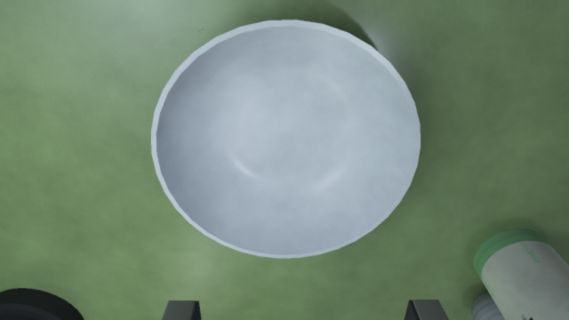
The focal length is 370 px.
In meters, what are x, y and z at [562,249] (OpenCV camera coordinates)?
(0.236, 0.076, 0.318)

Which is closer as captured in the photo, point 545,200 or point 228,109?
point 228,109

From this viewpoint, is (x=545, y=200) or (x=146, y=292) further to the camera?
(x=146, y=292)

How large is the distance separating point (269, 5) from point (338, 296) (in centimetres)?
25.6

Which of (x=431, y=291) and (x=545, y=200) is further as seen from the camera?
(x=431, y=291)

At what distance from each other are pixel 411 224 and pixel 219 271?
6.63 inches

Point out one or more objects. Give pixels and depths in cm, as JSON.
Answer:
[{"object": "bowl", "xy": [285, 139], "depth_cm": 26.1}, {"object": "ball", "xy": [485, 308], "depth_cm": 31.9}]

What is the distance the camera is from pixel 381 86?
218mm

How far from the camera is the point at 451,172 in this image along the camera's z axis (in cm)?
28.0

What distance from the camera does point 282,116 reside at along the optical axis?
0.252m

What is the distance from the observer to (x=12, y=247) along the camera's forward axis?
0.314 meters

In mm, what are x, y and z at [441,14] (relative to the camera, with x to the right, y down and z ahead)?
(94, -87, 225)

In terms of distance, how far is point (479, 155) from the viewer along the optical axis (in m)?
0.273

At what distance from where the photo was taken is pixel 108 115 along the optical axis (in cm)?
25.6

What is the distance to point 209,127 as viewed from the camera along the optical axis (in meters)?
0.250

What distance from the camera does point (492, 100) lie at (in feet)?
0.826

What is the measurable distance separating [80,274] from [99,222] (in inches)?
2.56

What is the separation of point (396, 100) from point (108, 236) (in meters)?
0.249
